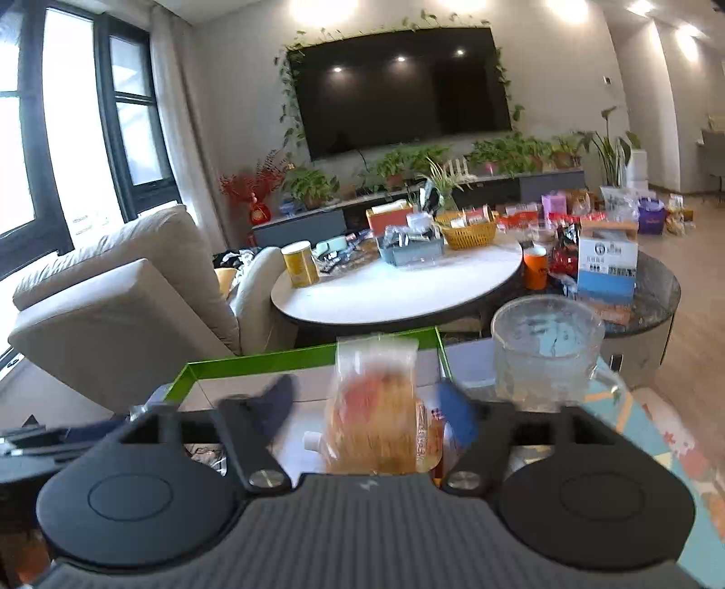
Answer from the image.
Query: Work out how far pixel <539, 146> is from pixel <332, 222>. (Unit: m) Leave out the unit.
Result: 1.691
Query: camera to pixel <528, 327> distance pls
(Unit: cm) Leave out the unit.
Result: 22.5
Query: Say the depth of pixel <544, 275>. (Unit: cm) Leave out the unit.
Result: 80.0
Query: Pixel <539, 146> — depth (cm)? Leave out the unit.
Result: 212.7
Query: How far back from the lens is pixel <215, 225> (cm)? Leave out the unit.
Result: 212.9
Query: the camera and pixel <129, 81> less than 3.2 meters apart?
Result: yep
